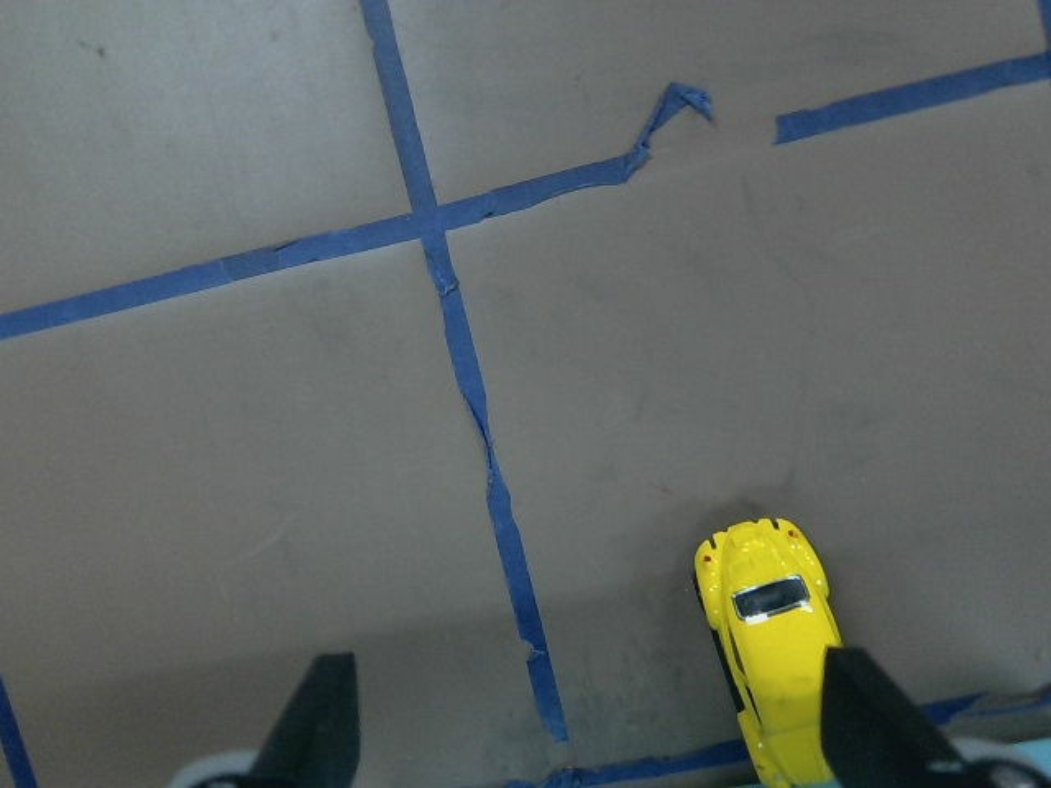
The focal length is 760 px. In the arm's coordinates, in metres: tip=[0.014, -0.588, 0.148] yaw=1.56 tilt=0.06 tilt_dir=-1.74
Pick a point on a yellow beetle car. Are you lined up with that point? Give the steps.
Yellow beetle car: at (761, 581)
Going straight down, the gripper lands at: (580, 507)
Error right in the image: about 0.065 m
Error up in the image: about -0.021 m
Image right, in the arm's axes = (cos(yaw), sin(yaw)) = (cos(1.56), sin(1.56)) = (0.011, 1.000)
Image up, in the arm's axes = (-sin(yaw), cos(yaw)) = (-1.000, 0.011)
Move = error right * image right + error up * image up = 0.065 * (0.011, 1.000) + (-0.021) * (-1.000, 0.011) = (0.022, 0.065) m
Goal = tip + move = (0.014, -0.588) + (0.022, 0.065) = (0.036, -0.523) m
Length of the move = sqrt(0.022^2 + 0.065^2) = 0.069 m
Lined up (within 0.02 m)? 0.069 >= 0.02, so no
